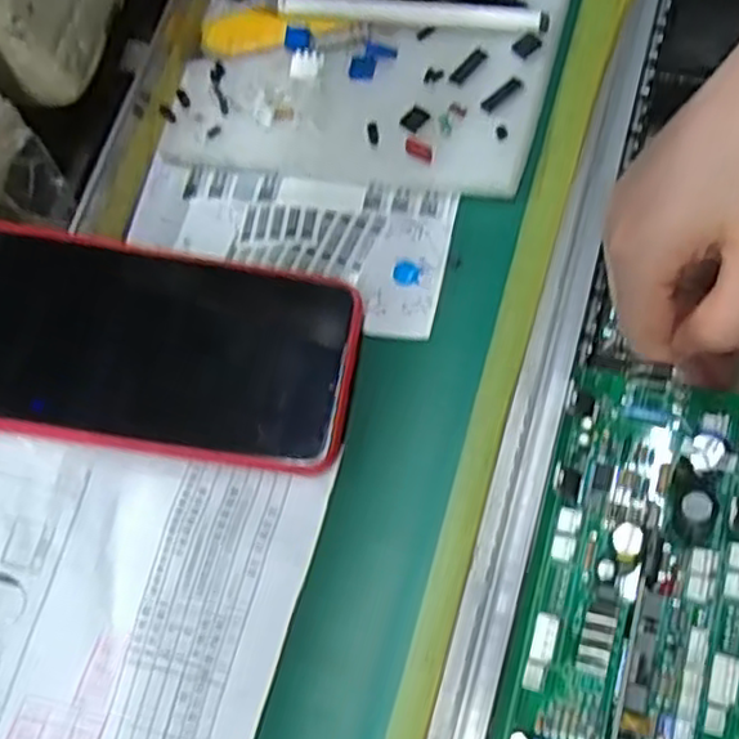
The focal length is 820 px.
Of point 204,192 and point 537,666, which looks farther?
point 204,192

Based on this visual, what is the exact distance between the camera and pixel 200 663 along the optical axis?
291 mm

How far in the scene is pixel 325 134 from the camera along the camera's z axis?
34.7 cm

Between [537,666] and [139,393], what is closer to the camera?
[537,666]

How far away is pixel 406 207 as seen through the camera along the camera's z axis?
343mm

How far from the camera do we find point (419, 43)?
0.360 metres

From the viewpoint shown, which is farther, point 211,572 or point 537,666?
point 211,572

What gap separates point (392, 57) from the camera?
36.0 cm

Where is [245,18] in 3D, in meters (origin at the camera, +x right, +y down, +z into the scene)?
(-0.050, -0.150, 0.381)

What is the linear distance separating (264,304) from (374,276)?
1.77 inches

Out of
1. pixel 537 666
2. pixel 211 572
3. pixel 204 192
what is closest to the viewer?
pixel 537 666

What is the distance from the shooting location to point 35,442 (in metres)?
0.314

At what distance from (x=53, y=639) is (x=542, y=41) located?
29.4 centimetres

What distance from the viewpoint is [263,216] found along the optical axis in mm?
359

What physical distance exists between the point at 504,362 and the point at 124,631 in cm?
16.6

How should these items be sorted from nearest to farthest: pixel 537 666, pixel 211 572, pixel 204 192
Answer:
pixel 537 666, pixel 211 572, pixel 204 192

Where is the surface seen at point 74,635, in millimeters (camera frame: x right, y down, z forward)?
(-102, 95, 301)

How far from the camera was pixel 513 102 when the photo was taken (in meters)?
0.331

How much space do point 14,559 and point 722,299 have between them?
25.7cm

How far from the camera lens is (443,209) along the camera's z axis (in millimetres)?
337

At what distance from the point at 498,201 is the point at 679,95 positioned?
6.87 inches

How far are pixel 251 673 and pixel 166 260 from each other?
0.154 metres

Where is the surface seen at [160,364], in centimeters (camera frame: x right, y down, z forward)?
(-7.3, 0.0, 31.2)
